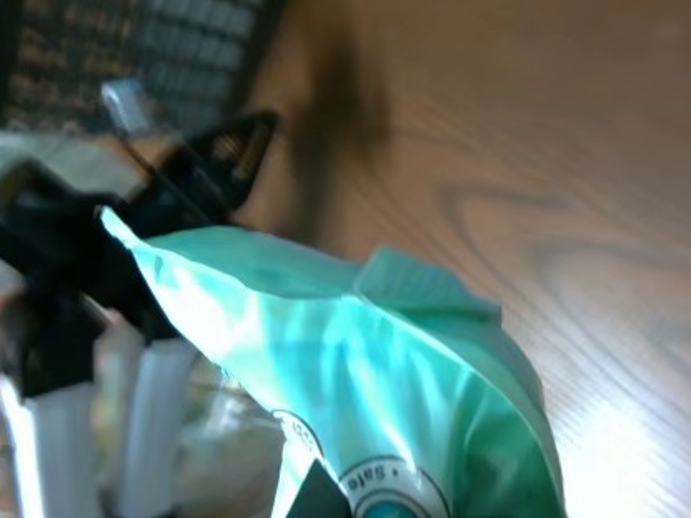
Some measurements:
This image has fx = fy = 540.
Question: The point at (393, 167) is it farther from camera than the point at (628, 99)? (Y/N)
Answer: Y

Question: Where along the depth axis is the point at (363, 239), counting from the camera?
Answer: Estimated at 51.3 cm.

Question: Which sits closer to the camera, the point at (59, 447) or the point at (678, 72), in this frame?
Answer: The point at (678, 72) is nearer the lens.

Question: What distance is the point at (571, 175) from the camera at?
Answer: 37.0 cm from the camera.

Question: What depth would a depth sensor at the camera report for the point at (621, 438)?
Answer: 34.6 cm, roughly.

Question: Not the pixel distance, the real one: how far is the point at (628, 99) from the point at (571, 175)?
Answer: Roughly 6.1 cm.

